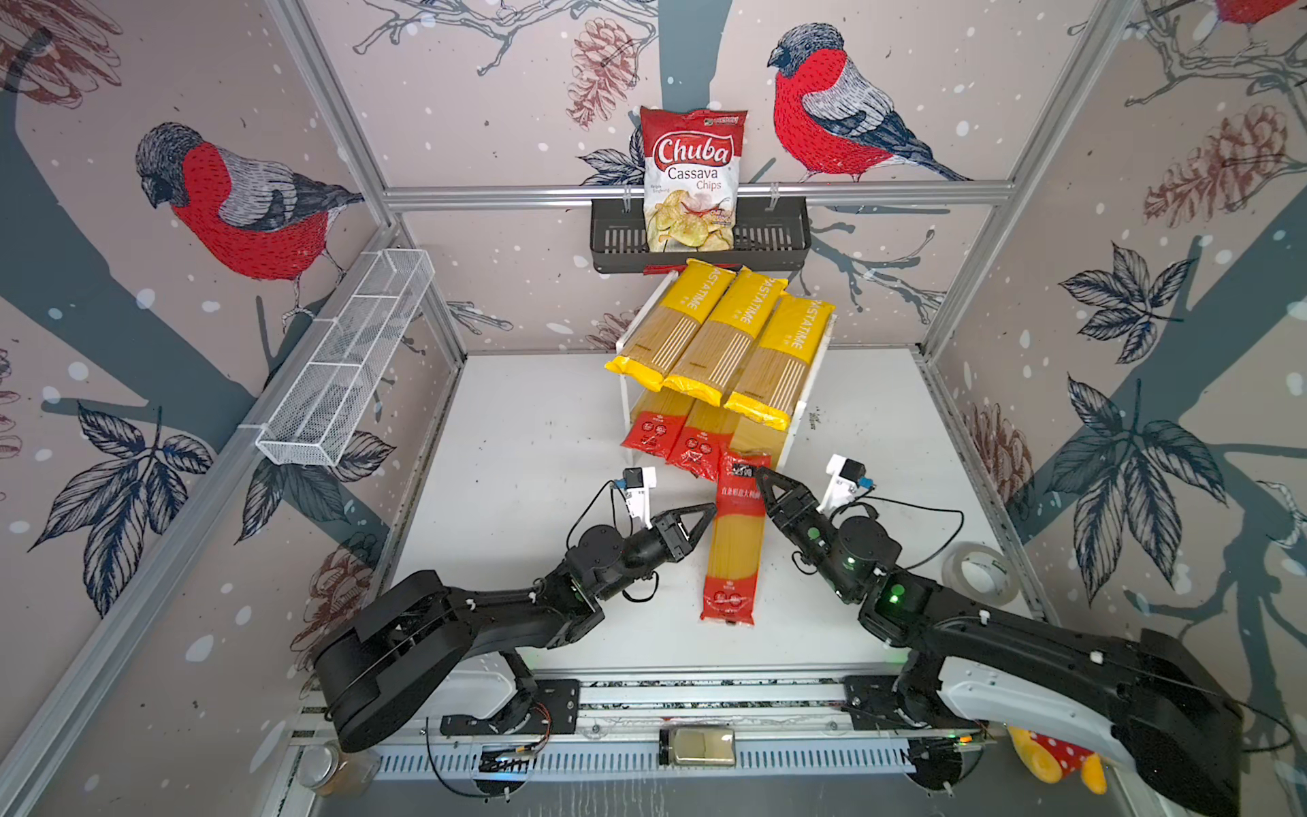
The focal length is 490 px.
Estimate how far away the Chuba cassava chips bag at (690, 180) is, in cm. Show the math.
Endpoints: (643, 179), (738, 181)
Actual size ≈ 16.7 cm
Size in the image = √((738 − 643)² + (181 − 179)²) = 95 px
Distance = focal length × actual size ÷ size in the image = 490 × 16.7 ÷ 95 = 86.1 cm
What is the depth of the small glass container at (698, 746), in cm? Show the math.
Endpoints: (659, 746), (736, 746)
Actual size ≈ 10.6 cm
Size in the image = 736 − 659 = 77 px
Distance = focal length × actual size ÷ size in the image = 490 × 10.6 ÷ 77 = 67.5 cm
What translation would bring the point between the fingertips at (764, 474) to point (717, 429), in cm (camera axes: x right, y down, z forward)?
-6.2, -6.0, 10.3
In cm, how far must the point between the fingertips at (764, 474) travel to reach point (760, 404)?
14.0
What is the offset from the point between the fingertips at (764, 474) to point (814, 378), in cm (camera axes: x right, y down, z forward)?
6.1, -14.5, -5.7
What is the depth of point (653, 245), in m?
0.904
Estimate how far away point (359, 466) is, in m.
0.904
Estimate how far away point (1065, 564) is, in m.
0.852
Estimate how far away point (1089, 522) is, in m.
0.801
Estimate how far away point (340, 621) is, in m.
0.837
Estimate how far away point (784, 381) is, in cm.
70.1
